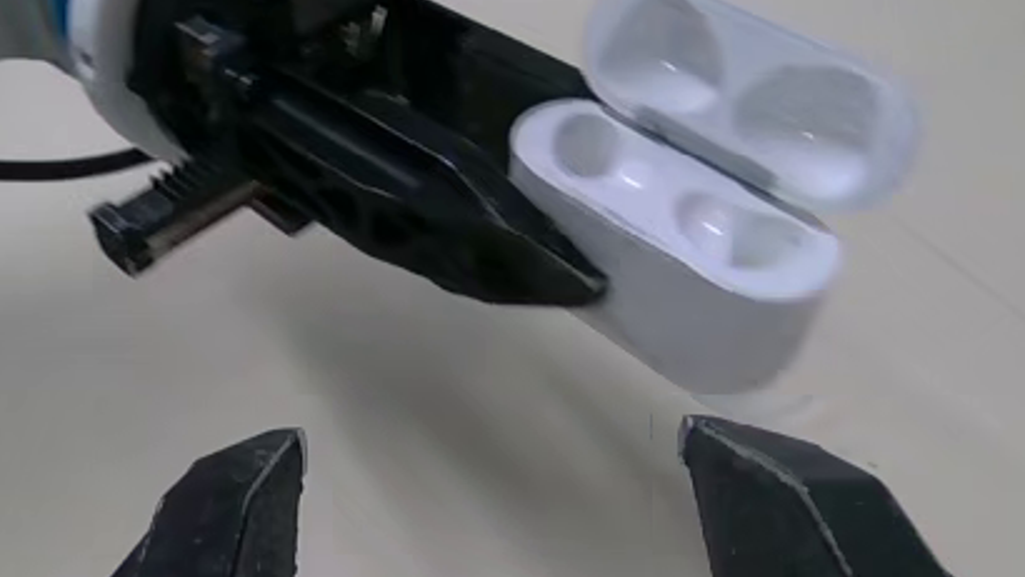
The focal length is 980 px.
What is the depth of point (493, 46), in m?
0.180
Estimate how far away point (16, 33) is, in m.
0.233
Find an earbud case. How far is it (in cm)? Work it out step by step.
Location: (731, 128)
Edge pixels: (601, 327), (786, 30)
Span in pixels = sqrt((786 - 601)**2 + (327 - 30)**2) = 350 px
Real span ~ 5.0 cm
Distance from the camera = focal length * real span / span in pixels = 980 * 5.0 / 350 = 14.0 cm
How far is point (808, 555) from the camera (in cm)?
7.3
